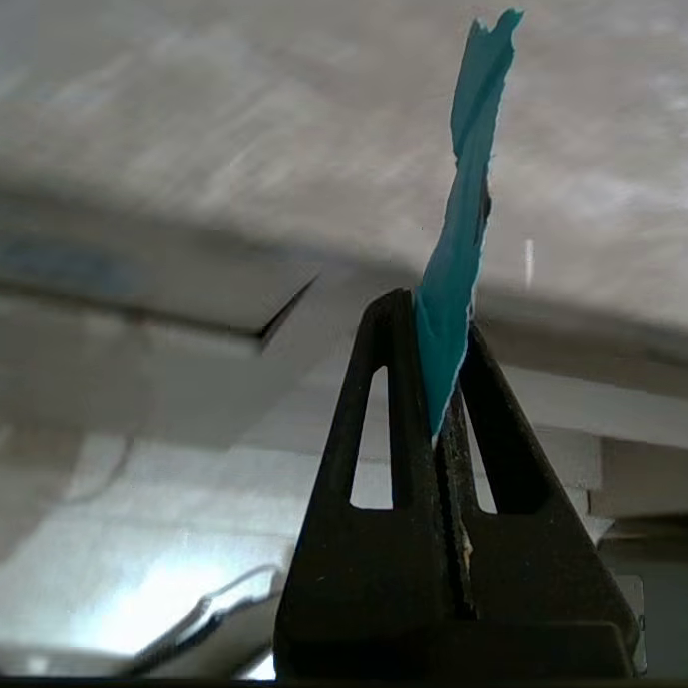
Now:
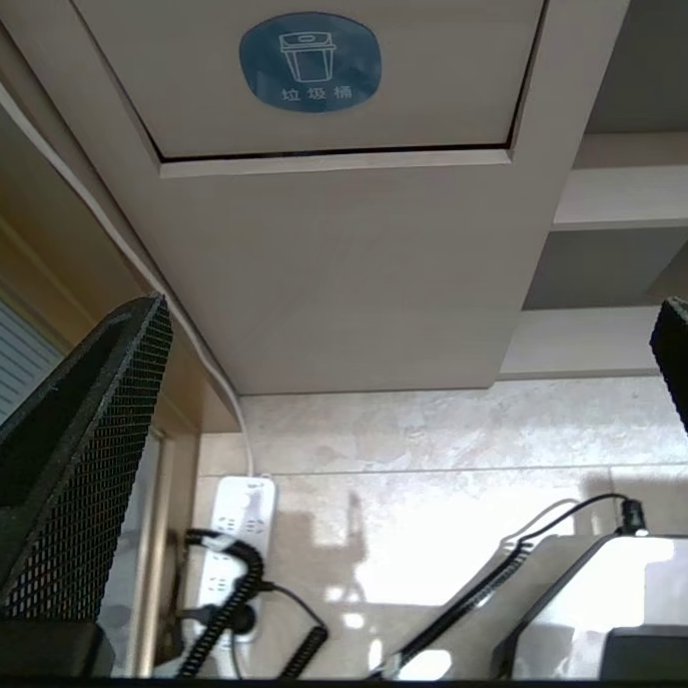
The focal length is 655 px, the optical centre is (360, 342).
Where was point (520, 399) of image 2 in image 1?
[250, 464]
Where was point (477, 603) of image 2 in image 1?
[169, 659]
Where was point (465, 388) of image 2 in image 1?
[201, 445]
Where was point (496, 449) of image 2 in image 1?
[218, 510]
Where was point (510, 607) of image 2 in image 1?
[194, 661]
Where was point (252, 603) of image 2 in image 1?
out of view
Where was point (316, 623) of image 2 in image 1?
out of view
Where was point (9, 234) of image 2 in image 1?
out of view
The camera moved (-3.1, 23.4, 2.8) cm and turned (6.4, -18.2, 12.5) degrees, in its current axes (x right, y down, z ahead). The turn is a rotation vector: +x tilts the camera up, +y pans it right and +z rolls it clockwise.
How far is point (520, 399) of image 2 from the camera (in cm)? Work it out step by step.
Match in image 1: (250, 464)
Lens distortion: small
Corrected for the turn = (250, 464) rotated by (-6.4, 18.2, -12.5) degrees = (497, 541)
Disparity in y = 541 - 399 = 142 px
Pixels from centre = 541 - 342 = 199 px
Depth = (focal length * move down - pixels from centre * move ahead) / disparity = (655 * 23.4 - 199 * 2.8) / 142 = (15327 - 557.2) / 142 = 14769.8 / 142 = 104.0 cm
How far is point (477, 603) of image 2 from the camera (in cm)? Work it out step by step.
Match in image 1: (169, 659)
Lens distortion: small
Corrected for the turn = (169, 659) rotated by (-6.4, 18.2, -12.5) degrees = (459, 758)
Disparity in y = 758 - 603 = 155 px
Pixels from centre = 758 - 342 = 416 px
Depth = (focal length * move down - pixels from centre * move ahead) / disparity = (655 * 23.4 - 416 * 2.8) / 155 = (15327 - 1164.8) / 155 = 14162.2 / 155 = 91.4 cm
